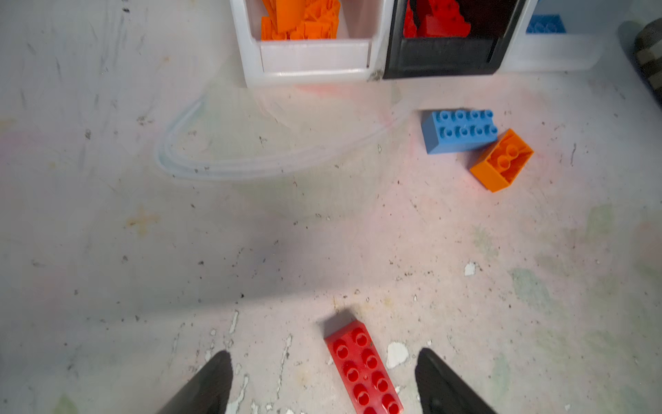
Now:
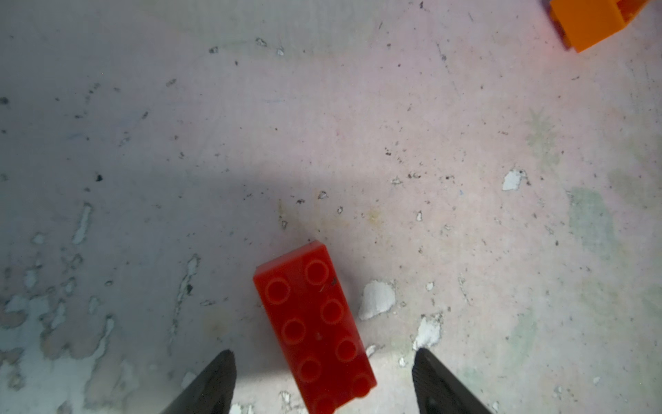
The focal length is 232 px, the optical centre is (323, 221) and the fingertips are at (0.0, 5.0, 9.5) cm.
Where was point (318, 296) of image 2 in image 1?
[363, 353]
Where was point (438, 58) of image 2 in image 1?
[411, 207]
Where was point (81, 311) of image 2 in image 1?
[232, 373]
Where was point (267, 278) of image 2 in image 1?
[334, 343]
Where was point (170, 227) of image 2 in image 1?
[277, 319]
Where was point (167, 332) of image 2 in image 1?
[276, 383]
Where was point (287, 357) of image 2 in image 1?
[350, 393]
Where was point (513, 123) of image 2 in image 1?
[463, 235]
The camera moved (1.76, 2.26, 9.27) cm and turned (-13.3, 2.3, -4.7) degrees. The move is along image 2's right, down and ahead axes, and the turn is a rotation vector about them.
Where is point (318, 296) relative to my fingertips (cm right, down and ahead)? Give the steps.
In image 1: (363, 353)
Lens distortion: small, but non-square pixels can throw off triangulation
Depth ~ 9.3 cm
Right of the camera ~ -0.2 cm
Down from the camera ~ 2.8 cm
From the fingertips = (right, down, depth) - fingertips = (-0.2, 2.8, 9.3) - (0.0, 5.0, 9.5) = (-0.2, -2.2, -0.2) cm
Would the fingertips close on that exact spot? no
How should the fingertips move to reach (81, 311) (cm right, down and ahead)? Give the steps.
In image 1: (232, 373)
Lens distortion: small
With the camera's turn undone = (232, 373) rotated by (13.3, -2.3, 4.7) degrees = (223, 300)
Shift in x = 223 - 81 = 142 px
Pixels from centre = 223 - 323 = -100 px
Depth = (focal length * move right - pixels from centre * move ahead) / shift = (232 * 1.76 - (-100) * 9.27) / 142 = (408.32 - (-927)) / 142 = 1335.32 / 142 = 9.4 cm
Right of the camera ~ -9.9 cm
Down from the camera ~ 3.4 cm
From the fingertips = (right, down, depth) - fingertips = (-9.9, 3.4, 9.4) - (0.0, 5.0, 9.5) = (-9.9, -1.6, -0.1) cm
Would the fingertips close on that exact spot? no
